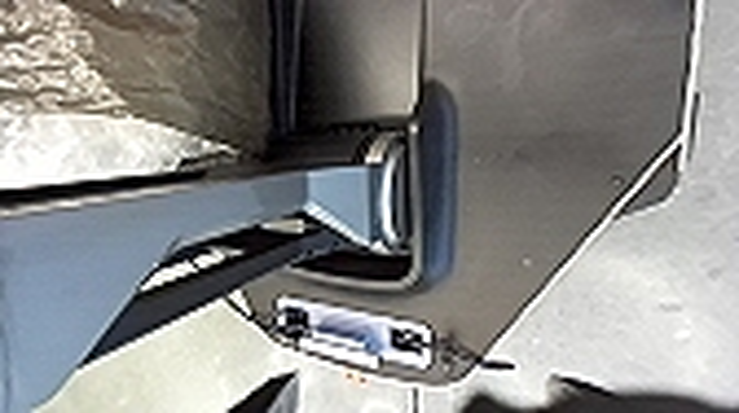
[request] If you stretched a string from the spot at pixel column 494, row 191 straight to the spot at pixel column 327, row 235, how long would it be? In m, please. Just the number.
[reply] 0.17
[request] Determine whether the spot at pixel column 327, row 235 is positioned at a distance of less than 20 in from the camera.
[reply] yes
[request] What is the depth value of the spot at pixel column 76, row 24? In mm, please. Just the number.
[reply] 265
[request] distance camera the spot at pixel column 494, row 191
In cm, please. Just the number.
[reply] 39
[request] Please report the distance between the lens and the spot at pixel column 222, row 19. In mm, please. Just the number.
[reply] 366
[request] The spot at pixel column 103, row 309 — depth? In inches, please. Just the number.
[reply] 7
